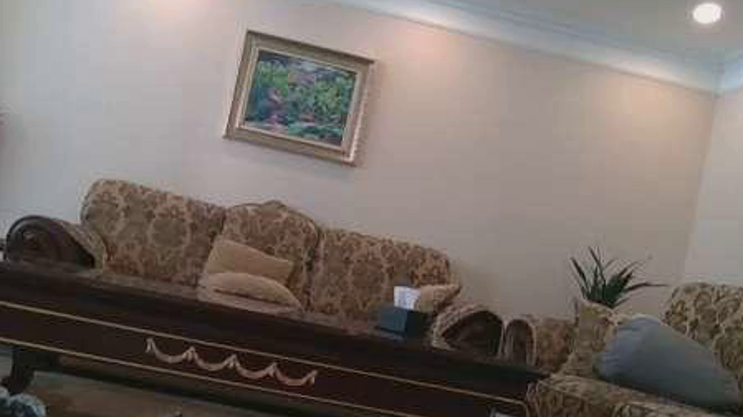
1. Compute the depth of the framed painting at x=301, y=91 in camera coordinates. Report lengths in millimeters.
around 3914mm
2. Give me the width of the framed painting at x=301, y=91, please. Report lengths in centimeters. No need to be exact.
around 78cm
